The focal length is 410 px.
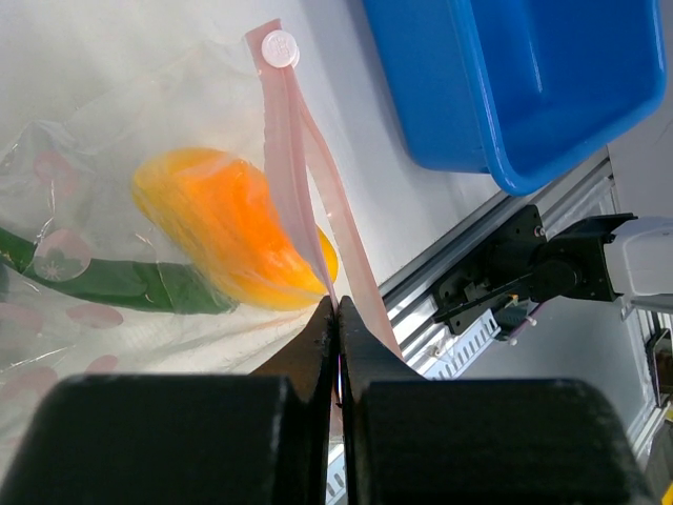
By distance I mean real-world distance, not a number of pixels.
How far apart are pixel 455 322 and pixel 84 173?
1.237 ft

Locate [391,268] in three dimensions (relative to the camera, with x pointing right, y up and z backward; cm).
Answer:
(5.2, -1.3, -41.8)

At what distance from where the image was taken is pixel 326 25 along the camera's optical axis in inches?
14.14

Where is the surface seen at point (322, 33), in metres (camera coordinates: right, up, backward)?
(-0.016, 0.195, -0.358)

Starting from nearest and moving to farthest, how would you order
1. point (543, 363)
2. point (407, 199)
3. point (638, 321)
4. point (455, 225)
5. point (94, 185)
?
1. point (94, 185)
2. point (407, 199)
3. point (455, 225)
4. point (543, 363)
5. point (638, 321)

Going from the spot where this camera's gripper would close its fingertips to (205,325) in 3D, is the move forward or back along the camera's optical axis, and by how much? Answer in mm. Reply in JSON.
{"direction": "forward", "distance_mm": 168}

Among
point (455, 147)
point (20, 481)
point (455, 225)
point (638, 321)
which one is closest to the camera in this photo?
point (20, 481)

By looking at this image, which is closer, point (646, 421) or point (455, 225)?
point (455, 225)

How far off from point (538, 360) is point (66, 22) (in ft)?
2.031

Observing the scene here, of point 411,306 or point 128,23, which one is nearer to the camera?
point 128,23

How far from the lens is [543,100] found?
52.4 centimetres

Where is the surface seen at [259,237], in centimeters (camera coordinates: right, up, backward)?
(-4.3, 1.0, -21.8)

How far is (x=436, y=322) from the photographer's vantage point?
1.487 ft

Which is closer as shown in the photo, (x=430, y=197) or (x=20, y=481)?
(x=20, y=481)

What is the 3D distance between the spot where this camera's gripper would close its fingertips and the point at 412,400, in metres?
0.116

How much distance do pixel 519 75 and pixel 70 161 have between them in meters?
0.495

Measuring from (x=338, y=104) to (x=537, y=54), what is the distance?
31.4 centimetres

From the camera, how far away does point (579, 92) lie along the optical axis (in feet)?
1.639

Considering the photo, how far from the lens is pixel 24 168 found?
0.843ft

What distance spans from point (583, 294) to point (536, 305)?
164 millimetres

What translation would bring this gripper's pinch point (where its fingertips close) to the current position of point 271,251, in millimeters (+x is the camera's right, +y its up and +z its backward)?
(-34, 20, -69)

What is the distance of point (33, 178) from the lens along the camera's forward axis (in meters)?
0.260

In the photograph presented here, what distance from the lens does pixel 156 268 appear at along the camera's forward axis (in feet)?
0.956

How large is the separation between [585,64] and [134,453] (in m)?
0.603

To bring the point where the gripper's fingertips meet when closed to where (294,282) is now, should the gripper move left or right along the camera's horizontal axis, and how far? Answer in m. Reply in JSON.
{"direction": "left", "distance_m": 0.023}

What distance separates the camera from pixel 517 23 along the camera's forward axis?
499mm

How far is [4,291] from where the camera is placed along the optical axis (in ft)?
0.831
